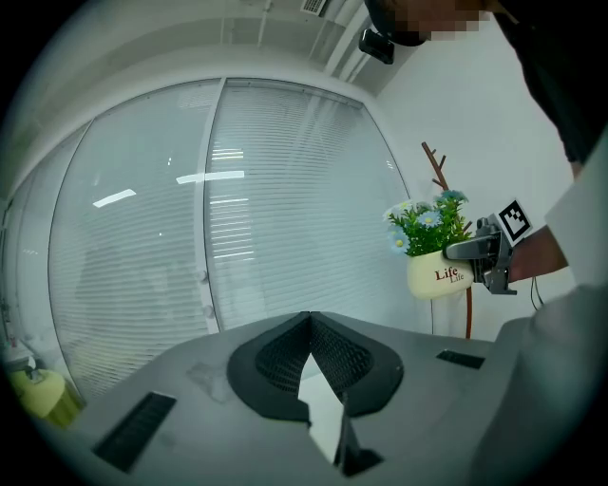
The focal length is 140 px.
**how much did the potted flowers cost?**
can't tell from the photo

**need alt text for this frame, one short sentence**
A gripper holds up a small pot of blue and white flowers in a white room with glass panels and blinds.

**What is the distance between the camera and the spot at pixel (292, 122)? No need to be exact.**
569 mm.

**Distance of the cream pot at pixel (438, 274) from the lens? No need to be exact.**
197 mm.

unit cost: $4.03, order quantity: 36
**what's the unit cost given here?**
The unit cost is $4.03.

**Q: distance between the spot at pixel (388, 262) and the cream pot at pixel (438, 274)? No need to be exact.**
421 mm.

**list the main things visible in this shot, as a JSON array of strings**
["potted flowers", "gripper holding the pot", "square black-and-white marker", "person", "glass panels with blinds", "wooden coat stand or branch-like pole", "black gripper jaws", "ceiling lights"]

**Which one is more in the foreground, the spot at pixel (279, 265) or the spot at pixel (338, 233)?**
The spot at pixel (279, 265).

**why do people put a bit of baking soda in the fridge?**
It helps absorb and neutralize food odors.

